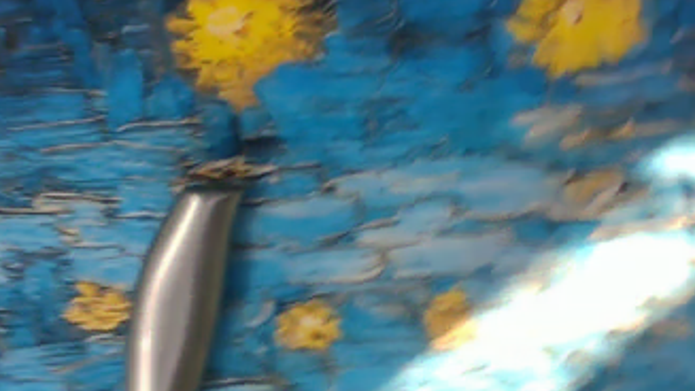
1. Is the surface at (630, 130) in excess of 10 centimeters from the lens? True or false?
True
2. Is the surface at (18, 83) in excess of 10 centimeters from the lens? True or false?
True
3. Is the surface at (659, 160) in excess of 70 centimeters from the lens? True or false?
False
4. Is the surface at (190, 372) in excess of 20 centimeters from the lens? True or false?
True
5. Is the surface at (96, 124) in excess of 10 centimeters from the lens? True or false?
True
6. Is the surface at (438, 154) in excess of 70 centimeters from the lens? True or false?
False
